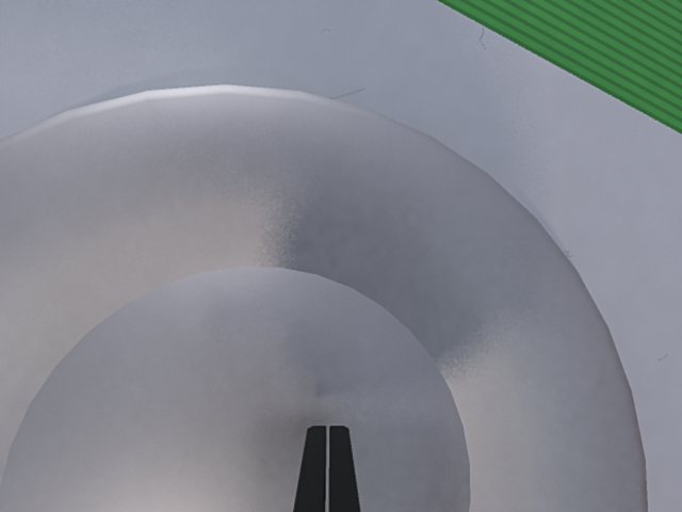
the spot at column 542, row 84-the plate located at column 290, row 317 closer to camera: The plate located at column 290, row 317.
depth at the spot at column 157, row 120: 5.0 inches.
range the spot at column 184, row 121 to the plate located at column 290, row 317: 2.8 inches.
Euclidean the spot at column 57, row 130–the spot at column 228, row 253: 2.3 inches.
